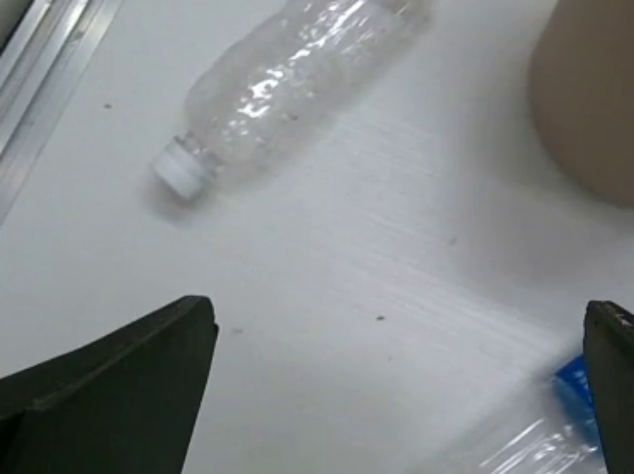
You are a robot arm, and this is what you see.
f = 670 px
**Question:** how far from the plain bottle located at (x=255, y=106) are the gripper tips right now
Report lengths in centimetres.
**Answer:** 27.6 centimetres

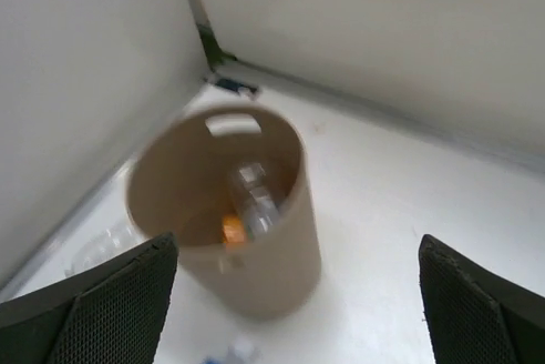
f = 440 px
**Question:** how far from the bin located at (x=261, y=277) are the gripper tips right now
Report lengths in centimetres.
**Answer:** 31.9 centimetres

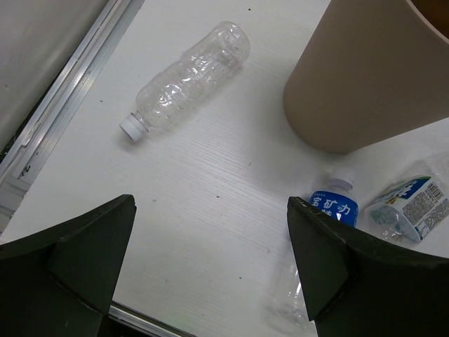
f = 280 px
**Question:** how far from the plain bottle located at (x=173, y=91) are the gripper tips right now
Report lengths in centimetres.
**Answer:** 24.4 centimetres

